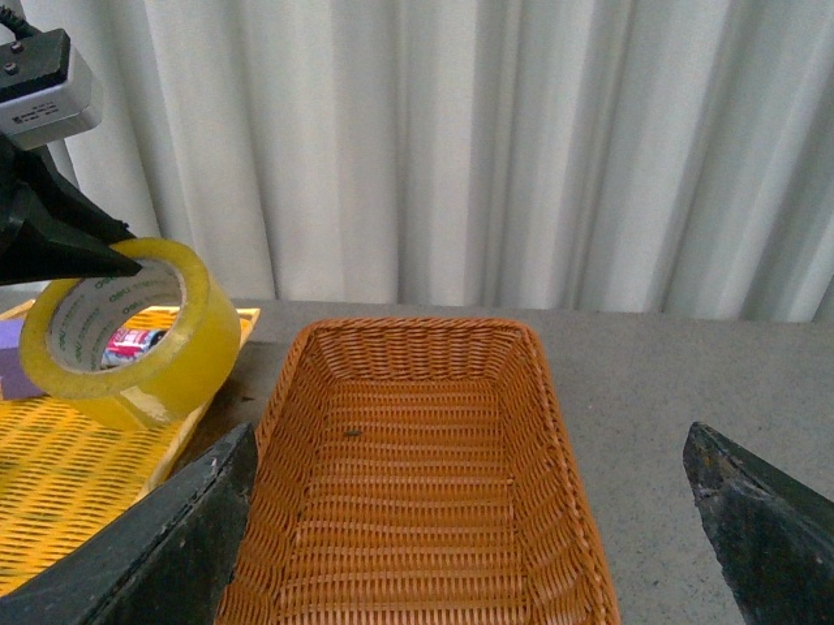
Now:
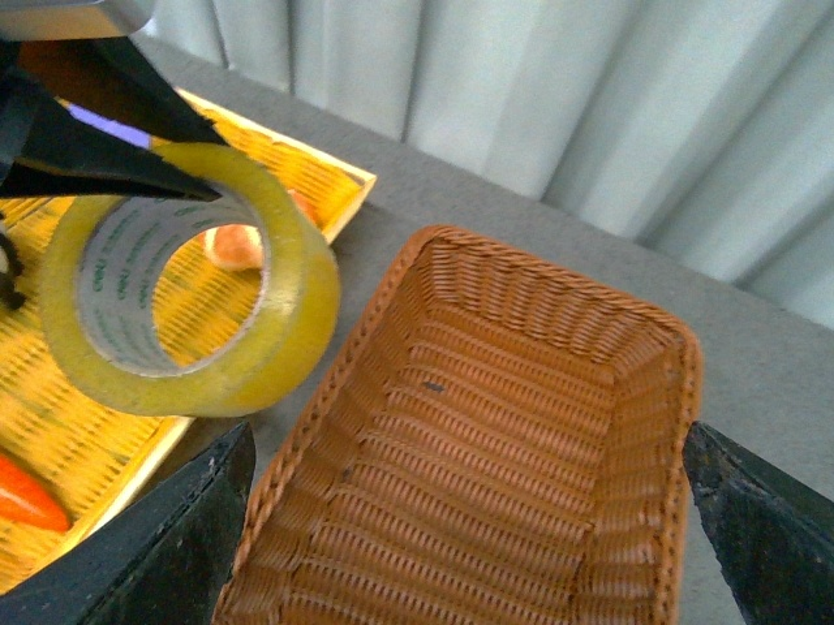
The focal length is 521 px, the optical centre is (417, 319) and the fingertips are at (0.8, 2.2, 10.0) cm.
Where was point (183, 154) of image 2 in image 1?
[118, 244]
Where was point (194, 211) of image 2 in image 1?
[123, 295]
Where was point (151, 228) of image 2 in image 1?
[94, 312]
